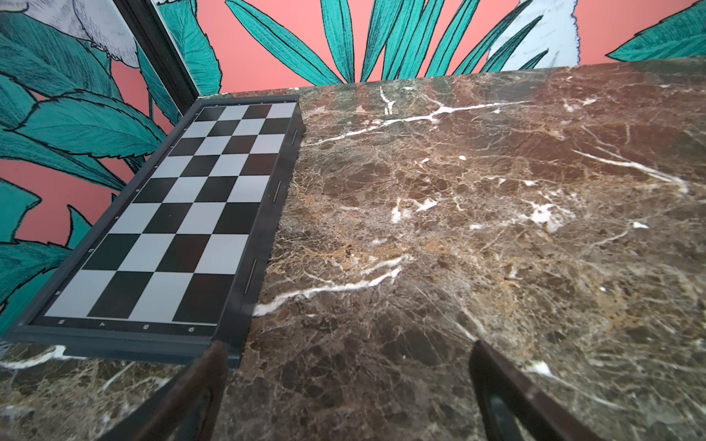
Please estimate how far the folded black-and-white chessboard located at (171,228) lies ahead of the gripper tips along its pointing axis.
92 mm from the fingertips.

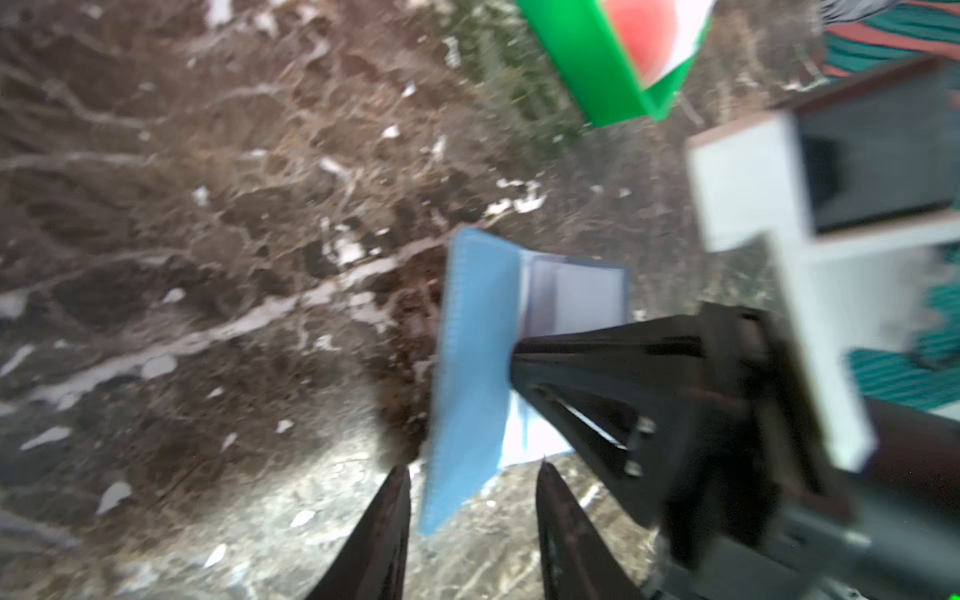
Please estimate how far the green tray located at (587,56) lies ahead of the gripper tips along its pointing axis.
141 mm from the fingertips.

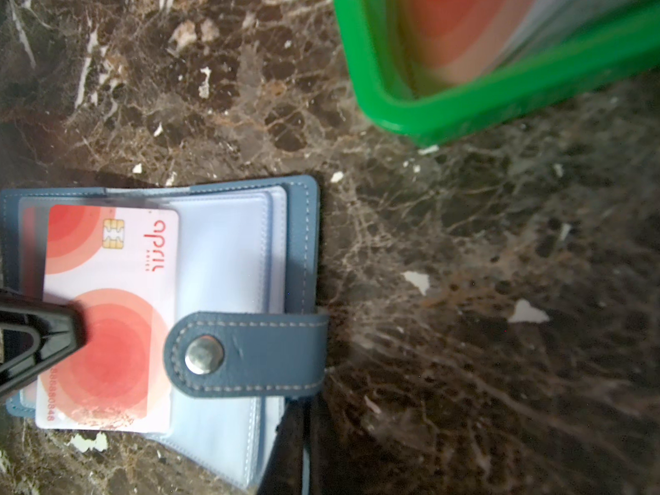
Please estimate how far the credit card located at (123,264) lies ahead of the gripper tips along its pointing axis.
35 mm from the fingertips.

